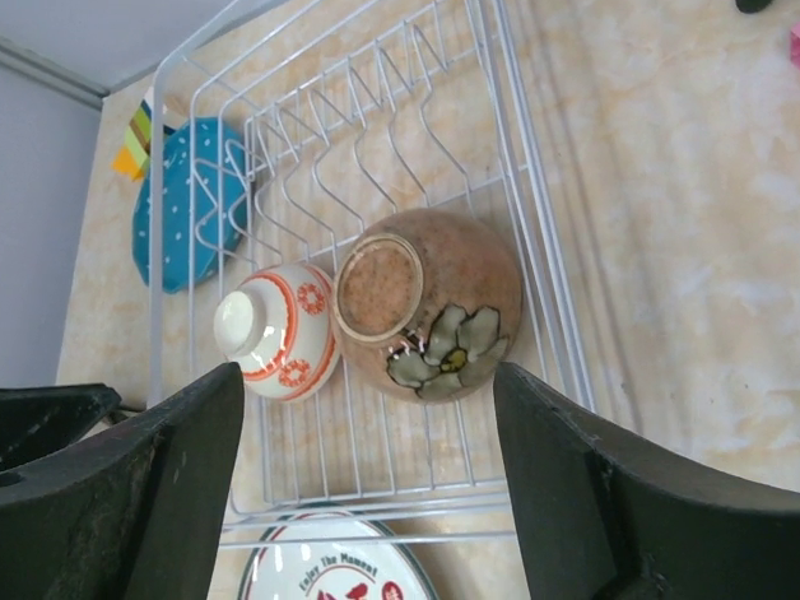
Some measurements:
open gripper how much for the brown bowl near x=426, y=310? (Unit: m) No need to be exact.
around 0.11m
Tell me how far into the scene the brown bowl near x=426, y=310 sits, measured from the camera. (Unit: m) No need to be exact.
around 0.31m
Report the depth value at the blue white-dotted plate near x=175, y=214. (Unit: m) No need to be exact.
around 0.61m
